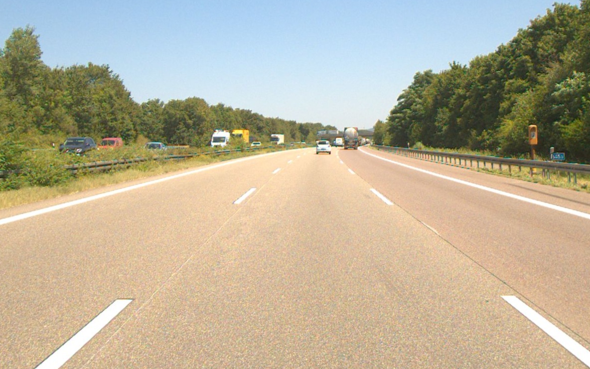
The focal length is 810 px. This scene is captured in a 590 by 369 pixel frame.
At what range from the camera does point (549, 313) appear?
23.9 feet

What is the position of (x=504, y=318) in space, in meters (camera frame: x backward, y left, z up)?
(-7.02, -1.82, -1.10)

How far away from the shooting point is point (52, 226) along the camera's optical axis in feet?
47.2

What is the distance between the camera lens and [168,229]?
45.7ft

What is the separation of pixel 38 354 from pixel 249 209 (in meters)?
12.1

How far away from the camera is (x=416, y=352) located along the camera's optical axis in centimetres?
591

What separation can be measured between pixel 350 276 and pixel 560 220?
26.1 feet

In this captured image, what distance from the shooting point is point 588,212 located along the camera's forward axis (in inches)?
688

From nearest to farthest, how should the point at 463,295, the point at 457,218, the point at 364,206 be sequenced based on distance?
the point at 463,295 → the point at 457,218 → the point at 364,206

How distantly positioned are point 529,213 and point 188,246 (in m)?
8.60

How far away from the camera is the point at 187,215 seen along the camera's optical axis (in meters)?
16.5

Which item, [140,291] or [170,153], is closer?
[140,291]

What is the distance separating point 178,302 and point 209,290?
0.59 m

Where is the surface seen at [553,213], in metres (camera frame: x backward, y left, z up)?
(-17.19, -5.52, -0.60)

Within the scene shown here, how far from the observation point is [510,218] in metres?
16.0

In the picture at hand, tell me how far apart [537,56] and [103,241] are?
214ft

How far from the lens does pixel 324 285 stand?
341 inches

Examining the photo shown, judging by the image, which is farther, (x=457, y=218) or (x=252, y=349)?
(x=457, y=218)

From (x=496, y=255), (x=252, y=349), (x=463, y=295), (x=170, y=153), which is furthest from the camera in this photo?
(x=170, y=153)

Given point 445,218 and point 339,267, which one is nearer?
point 339,267

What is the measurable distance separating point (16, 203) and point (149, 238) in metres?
7.67

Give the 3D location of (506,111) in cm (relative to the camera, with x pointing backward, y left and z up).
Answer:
(-6941, -1837, 599)

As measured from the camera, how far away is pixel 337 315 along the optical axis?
716 cm
